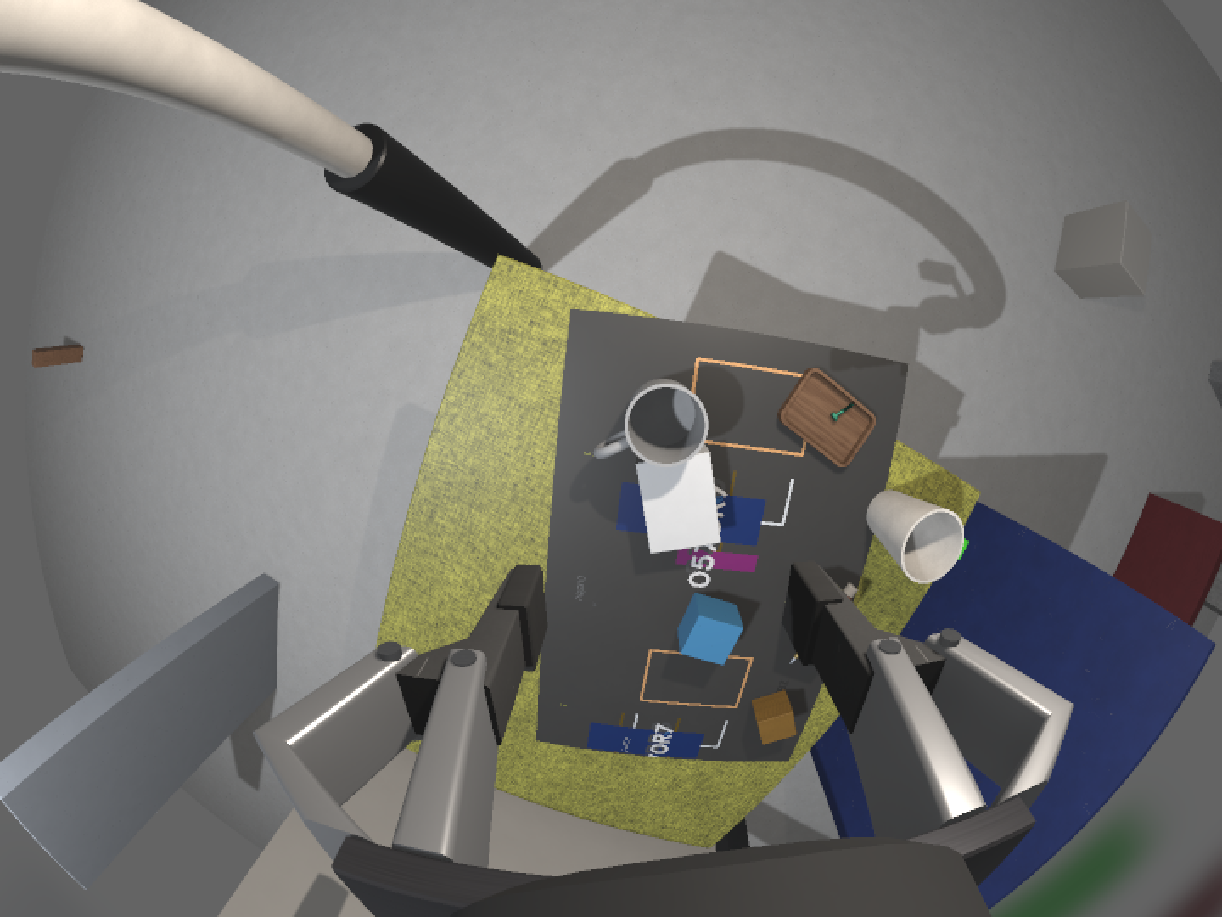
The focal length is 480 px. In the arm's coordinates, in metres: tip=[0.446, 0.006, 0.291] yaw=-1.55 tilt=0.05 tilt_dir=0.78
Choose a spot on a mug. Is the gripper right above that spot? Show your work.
Mug: pixel (661, 425)
Going straight down, the gripper lands at: (651, 416)
Error right in the image ~ 0.009 m
Error up in the image ~ -0.008 m
Image right, in the arm's axes = (cos(yaw), sin(yaw)) = (cos(-1.55), sin(-1.55)) = (0.021, -1.000)
Image up, in the arm's axes = (-sin(yaw), cos(yaw)) = (1.000, 0.021)
Move = error right * image right + error up * image up = 0.009 * (0.021, -1.000) + (-0.008) * (1.000, 0.021) = (-0.008, -0.009) m
Target = tip + move = (0.446, 0.006) + (-0.008, -0.009) = (0.438, -0.003) m
Length of the move = sqrt((-0.008)**2 + (-0.009)**2) = 0.012 m
Lined up (within 0.02 m)? 0.012 < 0.02, so yes
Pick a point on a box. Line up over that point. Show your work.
Box: pixel (679, 503)
Going straight down, the gripper lands at: (651, 416)
Error right in the image ~ 0.026 m
Error up in the image ~ -0.078 m
Image right, in the arm's axes = (cos(yaw), sin(yaw)) = (cos(-1.55), sin(-1.55)) = (0.021, -1.000)
Image up, in the arm's axes = (-sin(yaw), cos(yaw)) = (1.000, 0.021)
Move = error right * image right + error up * image up = 0.026 * (0.021, -1.000) + (-0.078) * (1.000, 0.021) = (-0.077, -0.028) m
Target = tip + move = (0.446, 0.006) + (-0.077, -0.028) = (0.369, -0.022) m
Length of the move = sqrt((-0.077)**2 + (-0.028)**2) = 0.082 m
Lined up before the move (within 0.02 m)? 0.082 >= 0.02, so no
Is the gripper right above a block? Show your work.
Block: pixel (710, 629)
Going straight down, the gripper lands at: (651, 416)
Error right in the image ~ 0.063 m
Error up in the image ~ -0.211 m
Image right, in the arm's axes = (cos(yaw), sin(yaw)) = (cos(-1.55), sin(-1.55)) = (0.021, -1.000)
Image up, in the arm's axes = (-sin(yaw), cos(yaw)) = (1.000, 0.021)
Move = error right * image right + error up * image up = 0.063 * (0.021, -1.000) + (-0.211) * (1.000, 0.021) = (-0.210, -0.067) m
Target = tip + move = (0.446, 0.006) + (-0.210, -0.067) = (0.236, -0.061) m
Length of the move = sqrt((-0.210)**2 + (-0.067)**2) = 0.220 m
Lined up (within 0.02 m)? 0.220 >= 0.02, so no
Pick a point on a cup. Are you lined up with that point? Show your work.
Cup: pixel (927, 539)
Going straight down, the gripper lands at: (651, 416)
Error right in the image ~ 0.298 m
Error up in the image ~ -0.117 m
Image right, in the arm's axes = (cos(yaw), sin(yaw)) = (cos(-1.55), sin(-1.55)) = (0.021, -1.000)
Image up, in the arm's axes = (-sin(yaw), cos(yaw)) = (1.000, 0.021)
Move = error right * image right + error up * image up = 0.298 * (0.021, -1.000) + (-0.117) * (1.000, 0.021) = (-0.111, -0.300) m
Target = tip + move = (0.446, 0.006) + (-0.111, -0.300) = (0.335, -0.294) m
Length of the move = sqrt((-0.111)**2 + (-0.300)**2) = 0.320 m
Lined up (within 0.02 m)? 0.320 >= 0.02, so no
